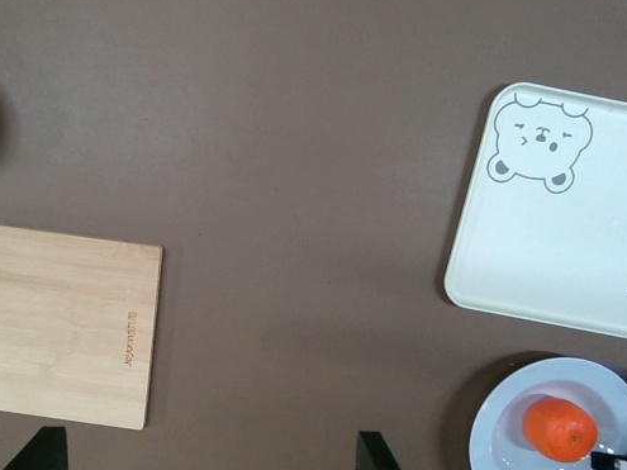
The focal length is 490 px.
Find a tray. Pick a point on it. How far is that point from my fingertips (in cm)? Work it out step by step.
Where the fingertips would meet: at (212, 458), depth ≈ 16.4 cm
Tray: at (550, 236), depth ≈ 58.5 cm
Ahead = object depth - fingertip depth = 58.5 - 16.4 = 42.1 cm
Right of the fingertips ≈ 37.9 cm
Down from the fingertips ≈ -10.6 cm
Distance = √(ahead² + right² + down²) = √(42.1² + 37.9² + (-10.6)²) = 57.6 cm
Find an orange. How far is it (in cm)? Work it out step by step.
Location: (559, 428)
Edges: (546, 456), (573, 403)
Span in pixels = √((573 - 546)² + (456 - 403)²) = 59 px
True span ≈ 7.2 cm
Depth = focal length · true span / span in pixels = 490 · 7.2 / 59 = 59.8 cm
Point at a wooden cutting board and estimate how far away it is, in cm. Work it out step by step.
Location: (50, 311)
Edges: (5, 409), (28, 229)
Span in pixels = √((28 - 5)² + (409 - 229)²) = 181 px
True span ≈ 23.6 cm
Depth = focal length · true span / span in pixels = 490 · 23.6 / 181 = 63.9 cm
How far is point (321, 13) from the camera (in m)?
0.548
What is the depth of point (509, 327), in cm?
61.2
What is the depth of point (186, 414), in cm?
63.6
